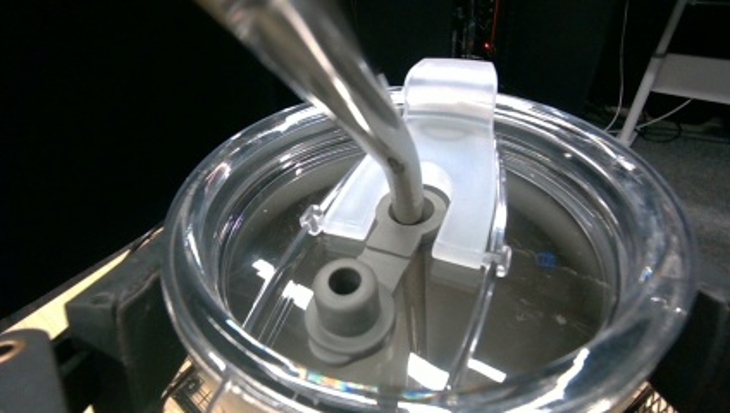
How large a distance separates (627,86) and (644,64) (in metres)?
0.117

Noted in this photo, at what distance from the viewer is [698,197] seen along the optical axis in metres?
1.370

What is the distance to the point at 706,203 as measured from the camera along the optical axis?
1.336 meters

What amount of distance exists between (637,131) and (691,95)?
255mm

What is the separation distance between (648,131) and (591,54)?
0.591 metres

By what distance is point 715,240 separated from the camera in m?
1.211

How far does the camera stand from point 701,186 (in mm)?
1406

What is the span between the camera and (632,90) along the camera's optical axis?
1.607 m

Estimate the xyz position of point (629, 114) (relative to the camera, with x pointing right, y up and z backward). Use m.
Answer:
(1.122, 0.393, -1.565)

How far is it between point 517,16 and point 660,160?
0.847 m

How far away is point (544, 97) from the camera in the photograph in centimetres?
161.6

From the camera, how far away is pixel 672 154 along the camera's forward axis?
1.579m

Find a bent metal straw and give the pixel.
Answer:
(345,85)

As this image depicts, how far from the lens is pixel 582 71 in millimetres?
1443

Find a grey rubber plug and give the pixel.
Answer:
(379,258)

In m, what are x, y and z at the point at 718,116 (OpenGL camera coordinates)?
(1.592, 0.410, -1.665)
